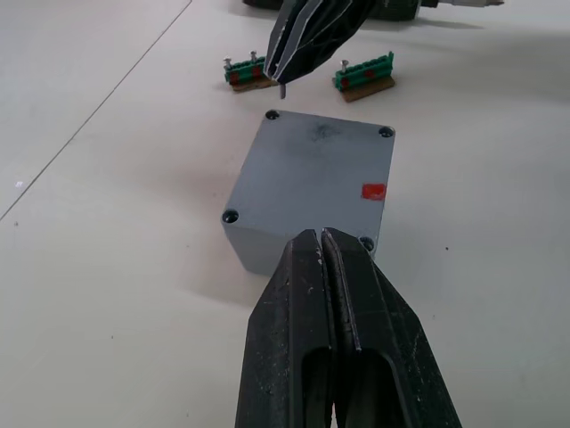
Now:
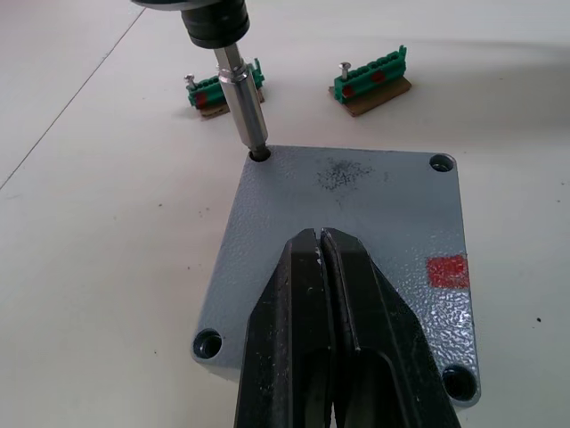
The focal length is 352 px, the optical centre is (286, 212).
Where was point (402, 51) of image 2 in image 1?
[390, 55]
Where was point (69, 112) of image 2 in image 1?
[132, 77]
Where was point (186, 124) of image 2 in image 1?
[220, 95]
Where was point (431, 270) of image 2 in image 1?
[364, 190]
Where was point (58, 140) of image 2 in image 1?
[123, 97]
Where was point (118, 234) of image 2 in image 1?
[166, 168]
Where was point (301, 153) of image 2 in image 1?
[297, 117]
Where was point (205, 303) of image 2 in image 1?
[228, 194]
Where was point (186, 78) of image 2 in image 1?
[225, 60]
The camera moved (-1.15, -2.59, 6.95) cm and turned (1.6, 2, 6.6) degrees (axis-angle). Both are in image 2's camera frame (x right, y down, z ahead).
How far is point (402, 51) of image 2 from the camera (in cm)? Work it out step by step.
In image 1: (390, 55)
Lens distortion: small
Corrected for the turn = (390, 55) rotated by (-1.6, -2, -6.6) degrees = (358, 58)
Shift in x = 358 - 402 = -44 px
Pixels from centre = 358 - 286 = 72 px
Depth = (focal length · move right - pixels from centre · move ahead) / shift = (352 · (-1.15) - 72 · 6.95) / (-44) = (-404.8 - 500.4) / (-44) = -905.2 / (-44) = 20.6 cm
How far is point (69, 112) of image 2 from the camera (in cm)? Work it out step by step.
In image 1: (132, 77)
Lens distortion: small
Corrected for the turn = (132, 77) rotated by (-1.6, -2, -6.6) degrees = (105, 105)
Shift in x = 105 - 69 = 36 px
Pixels from centre = 105 - 286 = -181 px
Depth = (focal length · move right - pixels from centre · move ahead) / shift = (352 · (-1.15) - (-181) · 6.95) / 36 = (-404.8 - (-1257.95)) / 36 = 853.15 / 36 = 23.7 cm
